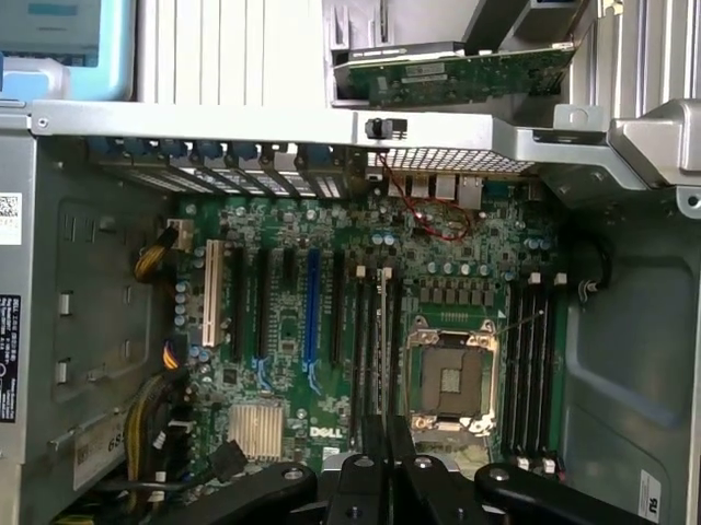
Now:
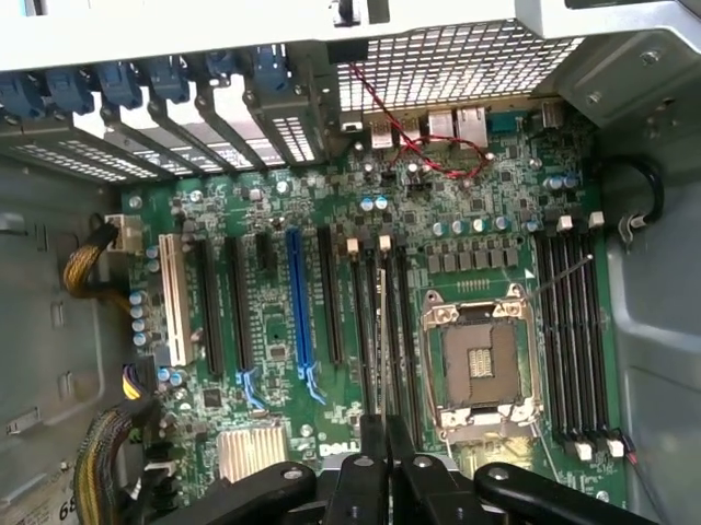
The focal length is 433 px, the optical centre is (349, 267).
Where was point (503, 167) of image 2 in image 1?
[493, 224]
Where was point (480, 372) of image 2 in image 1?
[449, 388]
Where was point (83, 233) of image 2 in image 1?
[150, 232]
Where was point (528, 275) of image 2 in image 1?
[500, 315]
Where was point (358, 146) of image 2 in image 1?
[377, 191]
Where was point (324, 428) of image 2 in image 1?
[316, 413]
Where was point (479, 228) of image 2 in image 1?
[465, 271]
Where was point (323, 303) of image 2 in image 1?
[330, 313]
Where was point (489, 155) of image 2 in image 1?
[482, 214]
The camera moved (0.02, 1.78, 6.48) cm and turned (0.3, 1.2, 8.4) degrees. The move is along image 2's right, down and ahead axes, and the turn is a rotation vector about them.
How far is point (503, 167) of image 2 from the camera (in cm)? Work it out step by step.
Same point in image 1: (493, 224)
Lens distortion: small
Without the rotation = (493, 224) rotated by (-0.3, -1.2, -8.4) degrees = (475, 207)
Parallax in y = 207 - 167 = 40 px
Pixels from centre = 207 - 267 = -60 px
Depth = (focal length × move down - pixels from centre × move ahead) / parallax = (433 × 1.78 - (-60) × 6.48) / 40 = (770.74 - (-388.8)) / 40 = 1159.54 / 40 = 29.0 cm
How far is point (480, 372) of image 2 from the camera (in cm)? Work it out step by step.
Same point in image 1: (449, 388)
Lens distortion: small
Without the rotation = (449, 388) rotated by (-0.3, -1.2, -8.4) degrees = (456, 375)
Parallax in x = 456 - 480 = -24 px
Pixels from centre = 456 - 349 = 107 px
Depth = (focal length × move right - pixels from centre × move ahead) / parallax = (433 × 0.02 - 107 × 6.48) / (-24) = (8.66 - 693.36) / (-24) = -684.7 / (-24) = 28.5 cm
